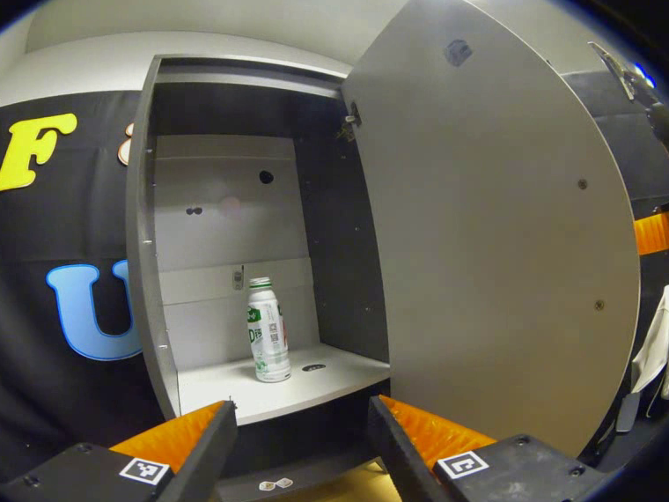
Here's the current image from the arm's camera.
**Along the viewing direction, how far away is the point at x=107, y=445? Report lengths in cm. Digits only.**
43.7

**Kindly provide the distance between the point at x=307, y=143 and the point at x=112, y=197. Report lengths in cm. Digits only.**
58.9

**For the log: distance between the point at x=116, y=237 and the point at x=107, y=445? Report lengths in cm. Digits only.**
74.9

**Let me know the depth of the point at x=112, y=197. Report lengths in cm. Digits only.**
62.1

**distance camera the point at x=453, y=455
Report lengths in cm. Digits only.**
7.2

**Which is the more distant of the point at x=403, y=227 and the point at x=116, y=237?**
point at x=116, y=237

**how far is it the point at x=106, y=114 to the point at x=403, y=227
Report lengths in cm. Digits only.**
102.6

